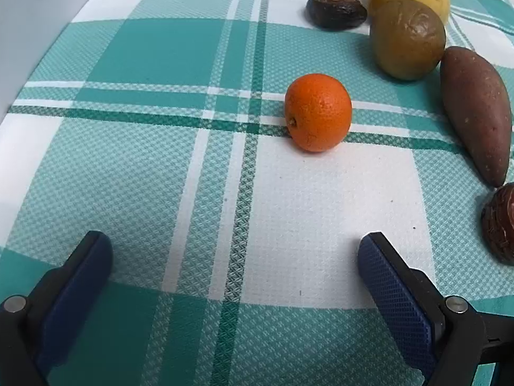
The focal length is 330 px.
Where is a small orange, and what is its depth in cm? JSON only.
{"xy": [317, 103], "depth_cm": 12.5}
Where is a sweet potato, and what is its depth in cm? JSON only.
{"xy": [475, 100], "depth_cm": 12.6}
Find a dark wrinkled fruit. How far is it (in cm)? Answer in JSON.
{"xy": [332, 7], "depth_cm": 19.1}
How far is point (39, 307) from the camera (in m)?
0.07
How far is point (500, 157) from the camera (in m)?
0.12
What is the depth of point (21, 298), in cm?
6.7
